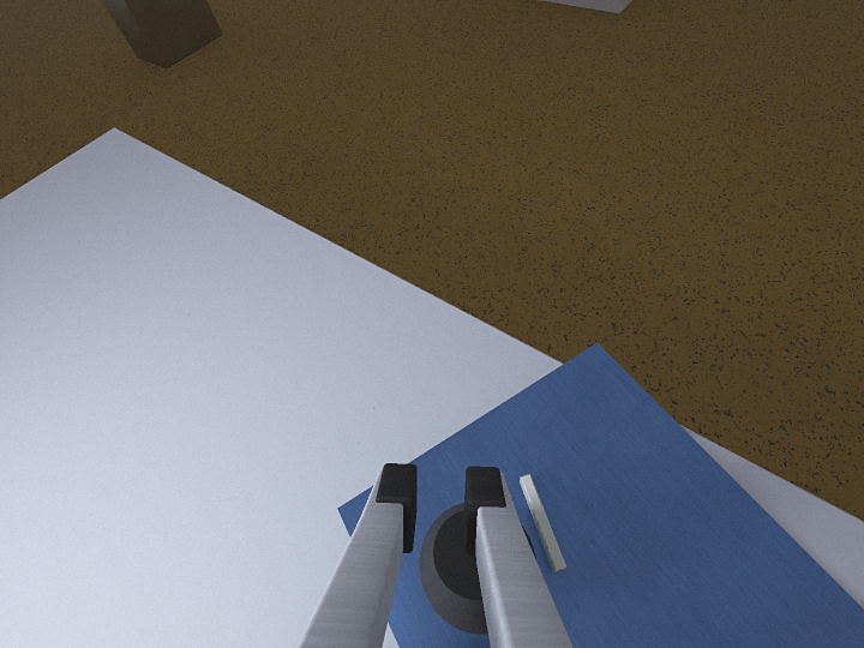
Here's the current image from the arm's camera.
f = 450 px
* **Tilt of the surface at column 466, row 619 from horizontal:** 64 degrees
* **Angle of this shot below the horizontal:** 56 degrees
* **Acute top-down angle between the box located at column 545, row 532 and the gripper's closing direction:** 73 degrees
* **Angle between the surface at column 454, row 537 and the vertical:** 90 degrees
